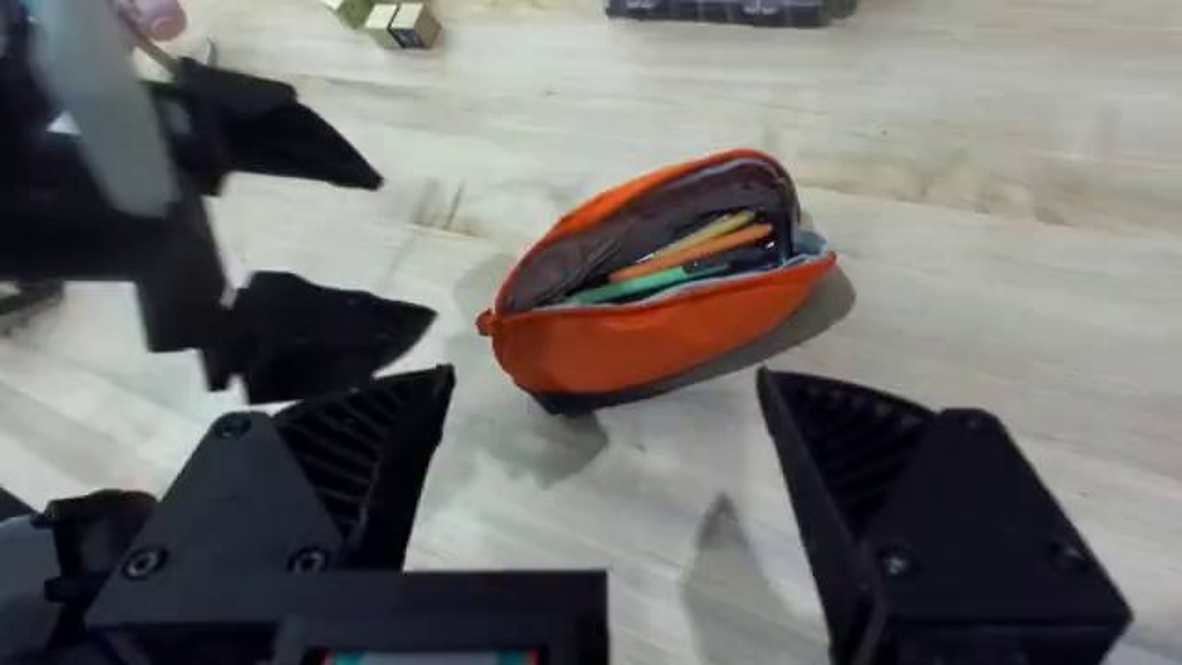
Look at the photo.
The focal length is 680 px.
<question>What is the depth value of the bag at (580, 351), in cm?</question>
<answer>That's 43.7 cm.</answer>
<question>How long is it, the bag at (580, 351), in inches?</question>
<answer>That's around 8.6 in.</answer>
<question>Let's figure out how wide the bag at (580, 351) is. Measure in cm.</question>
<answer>Approximately 12.0 cm.</answer>
